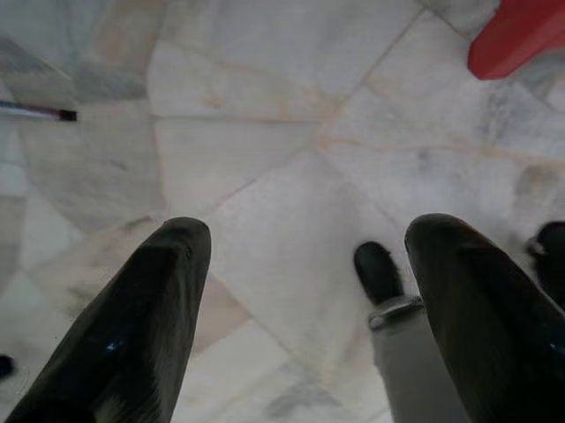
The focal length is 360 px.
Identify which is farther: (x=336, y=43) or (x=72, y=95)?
(x=72, y=95)

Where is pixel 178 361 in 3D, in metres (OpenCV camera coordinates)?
(-0.023, 0.031, 0.076)

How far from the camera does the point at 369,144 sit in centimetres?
65.9

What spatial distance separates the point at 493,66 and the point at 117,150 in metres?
0.711

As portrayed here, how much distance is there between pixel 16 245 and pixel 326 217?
2.375 feet

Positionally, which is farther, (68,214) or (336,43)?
(68,214)

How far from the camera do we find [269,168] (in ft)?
2.262

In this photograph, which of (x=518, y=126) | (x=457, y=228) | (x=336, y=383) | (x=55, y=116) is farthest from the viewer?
(x=55, y=116)

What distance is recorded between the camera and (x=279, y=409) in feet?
2.341

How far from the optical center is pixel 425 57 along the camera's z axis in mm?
638

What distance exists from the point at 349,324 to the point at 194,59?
0.590 metres

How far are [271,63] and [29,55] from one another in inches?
22.27

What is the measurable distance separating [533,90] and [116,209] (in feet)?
2.674

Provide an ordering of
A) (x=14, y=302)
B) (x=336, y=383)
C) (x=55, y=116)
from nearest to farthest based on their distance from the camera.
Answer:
(x=336, y=383) → (x=55, y=116) → (x=14, y=302)

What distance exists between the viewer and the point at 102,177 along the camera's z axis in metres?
0.759

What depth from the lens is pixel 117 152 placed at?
74.6cm

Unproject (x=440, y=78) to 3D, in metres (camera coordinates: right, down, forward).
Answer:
(0.271, -0.235, 0.636)

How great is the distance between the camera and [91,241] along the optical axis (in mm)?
782

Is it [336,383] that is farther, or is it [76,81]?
[76,81]

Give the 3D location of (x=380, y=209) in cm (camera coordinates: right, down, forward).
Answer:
(17.1, -0.5, 66.1)

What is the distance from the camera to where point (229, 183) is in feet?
2.311

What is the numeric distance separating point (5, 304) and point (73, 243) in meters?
0.254

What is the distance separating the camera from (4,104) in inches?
30.62
